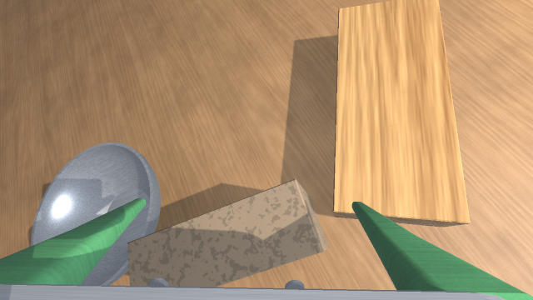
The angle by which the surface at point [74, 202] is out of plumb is 40 degrees.
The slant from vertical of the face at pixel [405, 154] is 90 degrees.
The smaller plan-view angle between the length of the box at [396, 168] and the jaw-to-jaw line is 84 degrees.
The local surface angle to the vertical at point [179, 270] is 90 degrees.
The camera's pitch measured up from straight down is 26 degrees.
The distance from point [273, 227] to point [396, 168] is 9 centimeters.
